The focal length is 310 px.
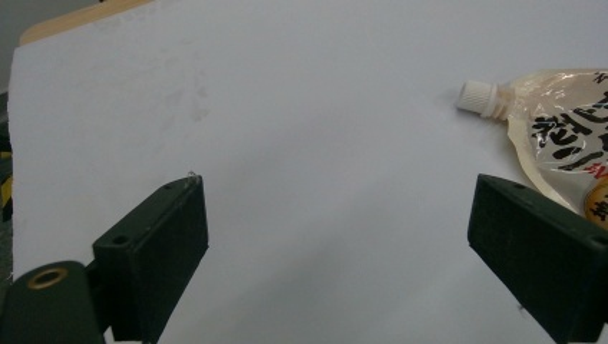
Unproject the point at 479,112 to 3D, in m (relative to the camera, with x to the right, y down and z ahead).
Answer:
(0.106, -0.035, 0.186)

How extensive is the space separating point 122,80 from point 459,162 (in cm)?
24.8

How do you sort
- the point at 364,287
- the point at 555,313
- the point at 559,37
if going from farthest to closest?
the point at 559,37 → the point at 364,287 → the point at 555,313

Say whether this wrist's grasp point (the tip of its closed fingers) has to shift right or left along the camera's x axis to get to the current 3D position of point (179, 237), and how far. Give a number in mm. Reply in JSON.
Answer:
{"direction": "left", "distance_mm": 43}

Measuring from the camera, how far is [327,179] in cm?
17.4

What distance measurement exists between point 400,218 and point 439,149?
0.051 meters

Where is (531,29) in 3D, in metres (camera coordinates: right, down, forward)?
(0.171, -0.106, 0.231)

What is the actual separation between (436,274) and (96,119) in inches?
9.33

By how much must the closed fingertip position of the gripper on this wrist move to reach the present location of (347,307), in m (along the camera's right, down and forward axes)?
(0.009, 0.053, 0.024)

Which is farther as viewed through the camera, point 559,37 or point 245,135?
point 559,37

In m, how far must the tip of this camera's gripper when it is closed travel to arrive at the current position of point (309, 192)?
0.059

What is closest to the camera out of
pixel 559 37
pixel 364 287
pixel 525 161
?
pixel 364 287

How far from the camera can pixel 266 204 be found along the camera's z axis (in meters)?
0.169

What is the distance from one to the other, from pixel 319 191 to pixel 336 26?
0.516 feet

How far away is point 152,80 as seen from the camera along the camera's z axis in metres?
0.237

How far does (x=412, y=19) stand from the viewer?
252 mm

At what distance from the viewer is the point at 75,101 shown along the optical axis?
23.3 centimetres

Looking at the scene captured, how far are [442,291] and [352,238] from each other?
0.150 feet

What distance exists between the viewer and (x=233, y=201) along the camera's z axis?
0.563 ft

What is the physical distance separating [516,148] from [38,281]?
0.202 m

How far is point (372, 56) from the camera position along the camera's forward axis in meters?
0.230

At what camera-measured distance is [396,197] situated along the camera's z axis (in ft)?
0.538

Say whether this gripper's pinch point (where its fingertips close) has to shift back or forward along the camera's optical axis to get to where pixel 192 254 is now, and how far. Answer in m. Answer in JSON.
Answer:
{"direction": "back", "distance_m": 0.024}

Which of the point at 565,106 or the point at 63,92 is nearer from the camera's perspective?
the point at 565,106

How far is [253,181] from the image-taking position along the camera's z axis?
0.178 metres

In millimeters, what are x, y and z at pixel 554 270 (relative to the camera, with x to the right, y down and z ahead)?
(54, 21, 67)

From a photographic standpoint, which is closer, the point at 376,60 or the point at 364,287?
the point at 364,287
